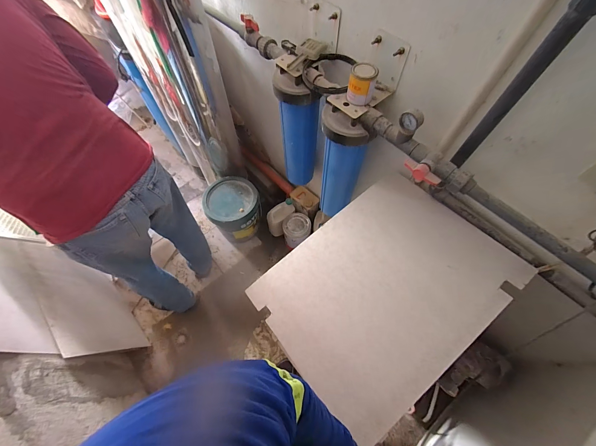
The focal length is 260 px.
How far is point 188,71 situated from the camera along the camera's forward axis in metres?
1.048

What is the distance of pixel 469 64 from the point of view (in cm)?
56.1

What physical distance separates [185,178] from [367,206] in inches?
61.71

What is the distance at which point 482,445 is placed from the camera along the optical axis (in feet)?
2.834

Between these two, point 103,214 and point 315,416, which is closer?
point 315,416

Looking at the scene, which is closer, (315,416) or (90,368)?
(315,416)

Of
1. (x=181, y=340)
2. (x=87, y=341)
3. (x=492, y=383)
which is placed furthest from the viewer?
(x=181, y=340)

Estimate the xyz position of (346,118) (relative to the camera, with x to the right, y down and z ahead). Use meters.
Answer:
(0.140, -0.300, 0.733)

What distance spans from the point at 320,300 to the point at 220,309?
92.6 cm

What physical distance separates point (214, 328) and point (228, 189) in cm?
78.7

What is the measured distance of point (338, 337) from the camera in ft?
2.274

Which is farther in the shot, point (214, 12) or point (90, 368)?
point (214, 12)

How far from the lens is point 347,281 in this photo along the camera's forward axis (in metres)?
0.746

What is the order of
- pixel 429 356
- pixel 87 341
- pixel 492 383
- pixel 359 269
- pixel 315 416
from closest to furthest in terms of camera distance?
1. pixel 315 416
2. pixel 429 356
3. pixel 359 269
4. pixel 492 383
5. pixel 87 341

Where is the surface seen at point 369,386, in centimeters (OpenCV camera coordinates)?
(17.3, 39.7, 62.1)

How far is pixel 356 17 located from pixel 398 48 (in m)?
0.152

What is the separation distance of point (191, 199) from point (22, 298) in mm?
1069

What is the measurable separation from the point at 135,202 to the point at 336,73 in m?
0.744

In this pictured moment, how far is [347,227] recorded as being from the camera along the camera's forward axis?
32.05 inches

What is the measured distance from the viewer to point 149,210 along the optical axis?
80.0 cm

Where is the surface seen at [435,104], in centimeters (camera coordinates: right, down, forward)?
(37.9, -32.6, 70.4)

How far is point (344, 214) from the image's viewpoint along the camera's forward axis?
0.838 m

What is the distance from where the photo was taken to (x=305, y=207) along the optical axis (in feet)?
5.047
